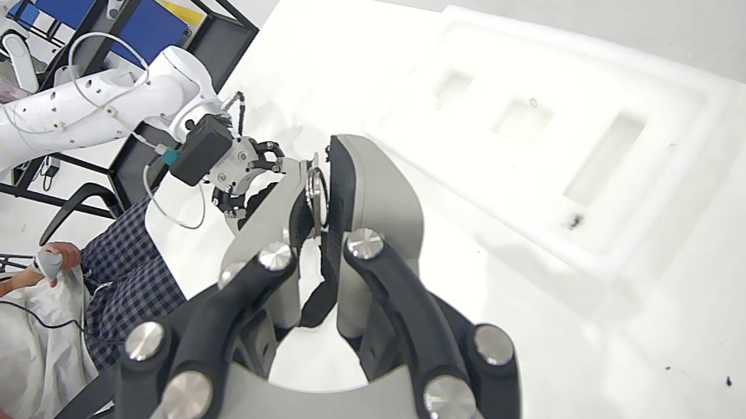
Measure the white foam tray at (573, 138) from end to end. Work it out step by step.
Actual size ≈ 29.6 cm
Opposite edges: (436, 42), (674, 188)
Size in pixels = sqrt((674 - 436)^2 + (188 - 42)^2) = 279 px
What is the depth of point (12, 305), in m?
0.716
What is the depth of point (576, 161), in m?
0.325
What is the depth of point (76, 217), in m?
2.223
